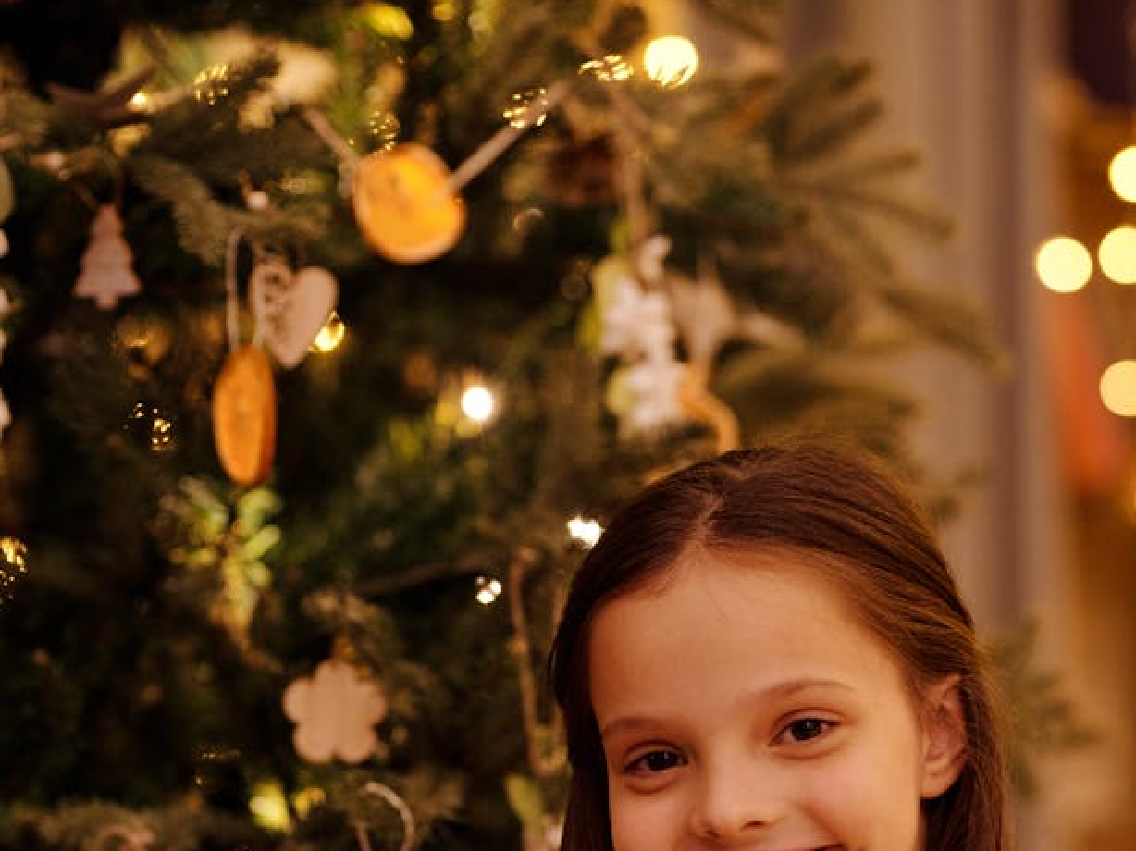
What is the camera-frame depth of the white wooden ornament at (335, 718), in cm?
223.6
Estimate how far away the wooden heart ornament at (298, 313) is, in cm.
220.0
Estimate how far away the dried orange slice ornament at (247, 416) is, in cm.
219.7
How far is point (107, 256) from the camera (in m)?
2.180
